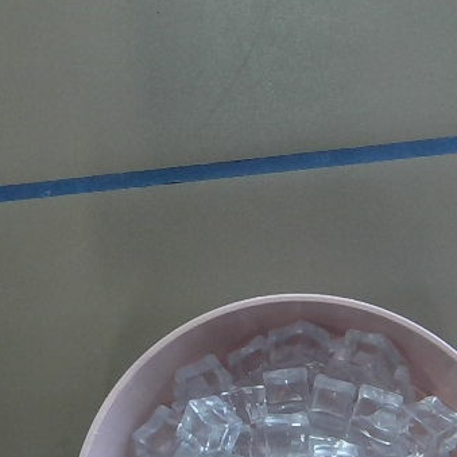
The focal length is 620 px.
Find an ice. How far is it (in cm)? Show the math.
Location: (155, 444)
Endpoints: (145, 423), (172, 449)
Size in the image = sqrt((172 - 145)^2 + (449 - 423)^2) = 37 px
Real size: about 1.9 cm
Depth = focal length * real size / size in the image = 620 * 1.9 / 37 = 31.8 cm
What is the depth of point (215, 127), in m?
0.383
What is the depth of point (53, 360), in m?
0.379
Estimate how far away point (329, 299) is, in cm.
27.4
